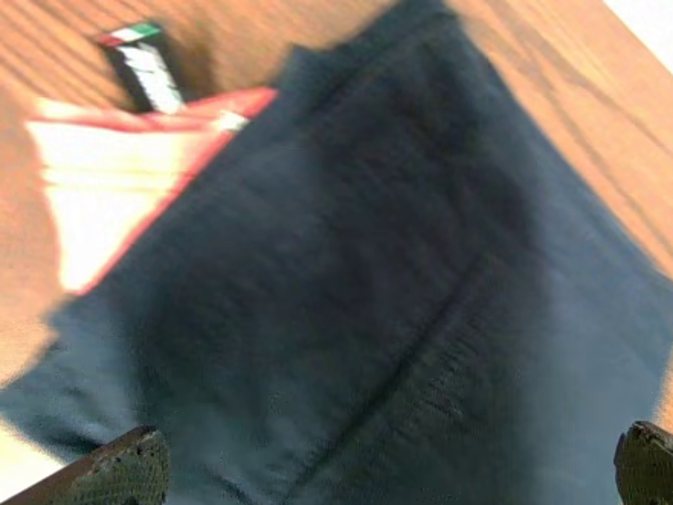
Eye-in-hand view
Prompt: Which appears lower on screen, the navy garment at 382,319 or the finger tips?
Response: the finger tips

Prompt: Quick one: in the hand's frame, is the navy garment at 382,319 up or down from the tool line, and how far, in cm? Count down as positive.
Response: 4

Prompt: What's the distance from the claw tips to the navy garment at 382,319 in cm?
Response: 12

